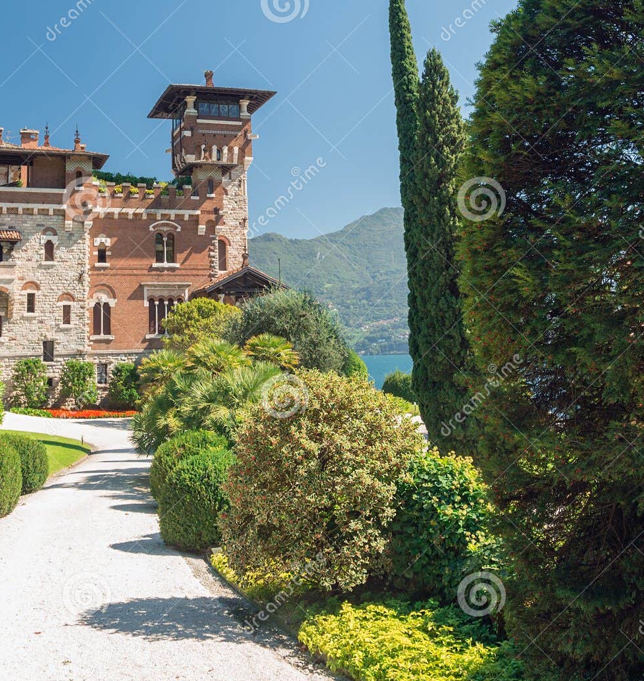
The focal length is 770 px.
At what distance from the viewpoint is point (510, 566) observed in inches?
212

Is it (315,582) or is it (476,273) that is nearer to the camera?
(476,273)

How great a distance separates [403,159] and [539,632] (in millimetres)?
14443

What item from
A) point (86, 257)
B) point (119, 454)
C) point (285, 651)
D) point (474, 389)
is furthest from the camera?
point (86, 257)

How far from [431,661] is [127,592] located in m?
5.25

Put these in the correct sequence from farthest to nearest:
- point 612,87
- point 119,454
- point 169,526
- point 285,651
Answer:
point 119,454
point 169,526
point 285,651
point 612,87

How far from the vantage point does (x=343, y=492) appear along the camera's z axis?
9.71 m

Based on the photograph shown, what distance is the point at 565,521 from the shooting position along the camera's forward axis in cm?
525

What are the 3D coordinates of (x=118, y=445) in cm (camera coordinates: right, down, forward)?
(-860, 444, 3391)

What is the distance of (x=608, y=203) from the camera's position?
14.9 feet

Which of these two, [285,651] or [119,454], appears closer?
[285,651]

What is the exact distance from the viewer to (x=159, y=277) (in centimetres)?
4748

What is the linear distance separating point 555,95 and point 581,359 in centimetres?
178

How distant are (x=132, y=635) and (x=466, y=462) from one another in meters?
4.53

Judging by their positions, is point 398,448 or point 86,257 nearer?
point 398,448

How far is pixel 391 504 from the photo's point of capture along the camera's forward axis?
992cm

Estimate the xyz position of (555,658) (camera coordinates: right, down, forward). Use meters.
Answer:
(1.58, 2.14, 5.18)

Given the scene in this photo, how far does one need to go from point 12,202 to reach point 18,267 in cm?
366

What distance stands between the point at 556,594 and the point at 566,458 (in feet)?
2.95

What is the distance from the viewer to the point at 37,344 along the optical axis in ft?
150

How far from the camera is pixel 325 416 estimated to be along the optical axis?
402 inches

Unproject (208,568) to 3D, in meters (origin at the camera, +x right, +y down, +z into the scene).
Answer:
(-1.82, 3.70, 12.92)

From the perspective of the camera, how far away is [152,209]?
47.4 metres
